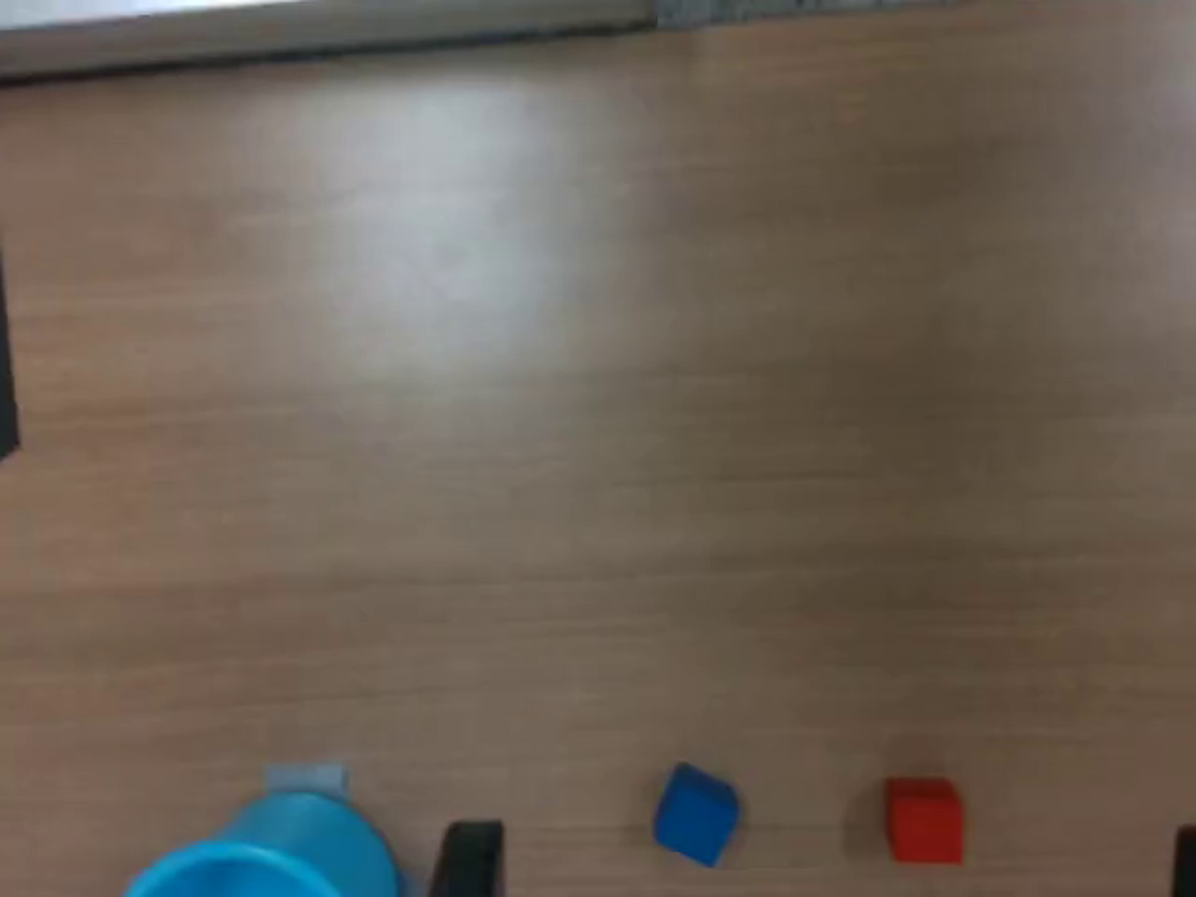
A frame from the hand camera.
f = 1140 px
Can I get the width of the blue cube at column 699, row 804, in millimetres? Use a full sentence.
Width-wise, the blue cube at column 699, row 804 comes in at 29mm.
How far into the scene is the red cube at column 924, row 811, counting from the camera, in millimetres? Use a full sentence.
From the lens, the red cube at column 924, row 811 is about 439mm away.
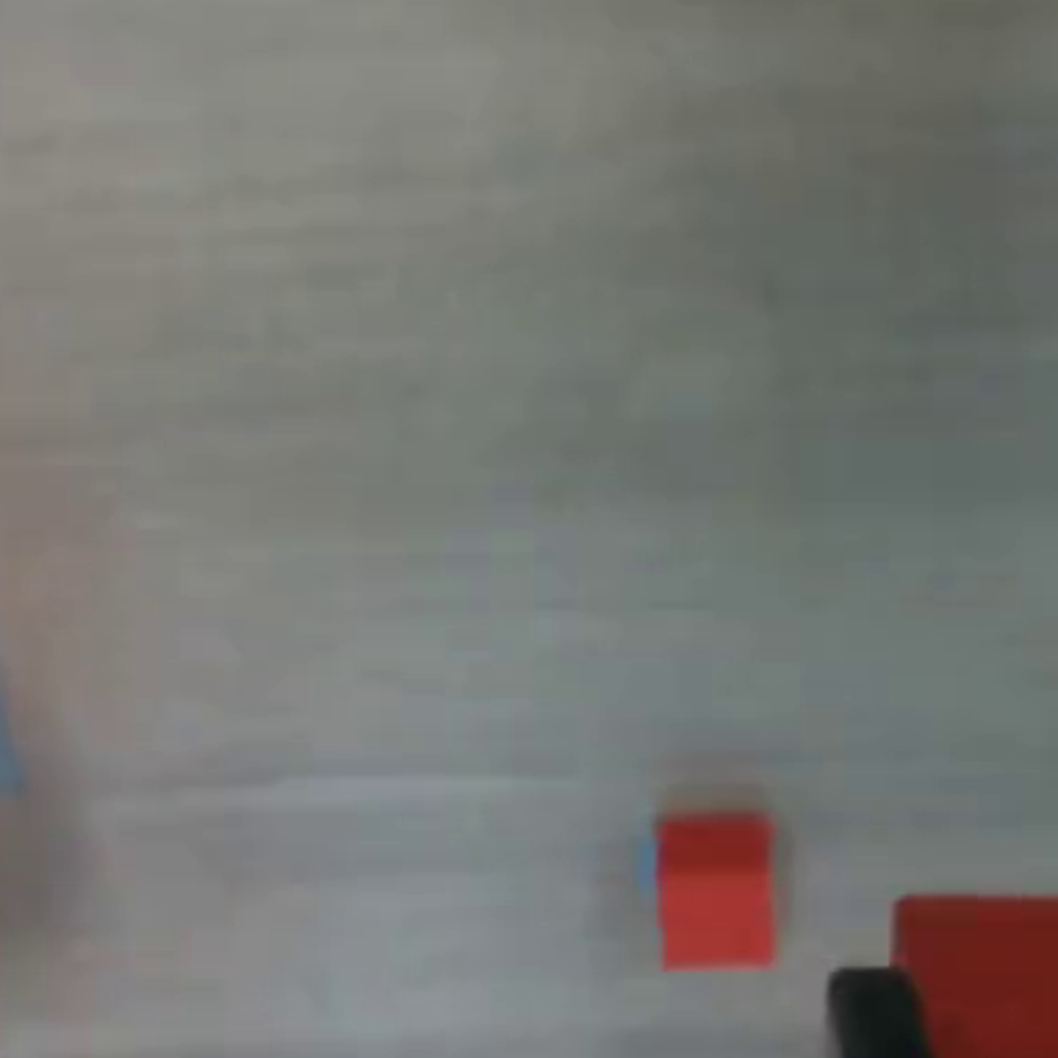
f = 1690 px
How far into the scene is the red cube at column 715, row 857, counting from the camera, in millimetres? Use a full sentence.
From the lens, the red cube at column 715, row 857 is about 384mm away.
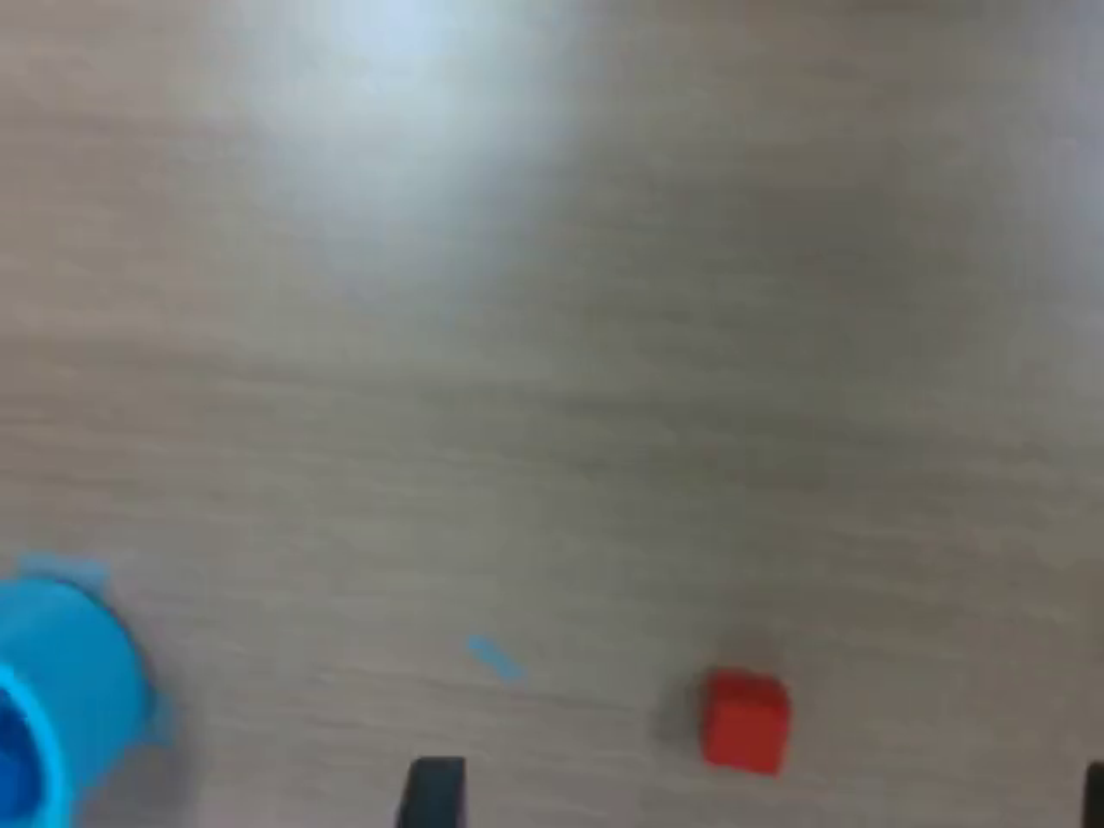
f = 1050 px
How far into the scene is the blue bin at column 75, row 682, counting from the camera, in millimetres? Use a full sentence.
From the lens, the blue bin at column 75, row 682 is about 342mm away.
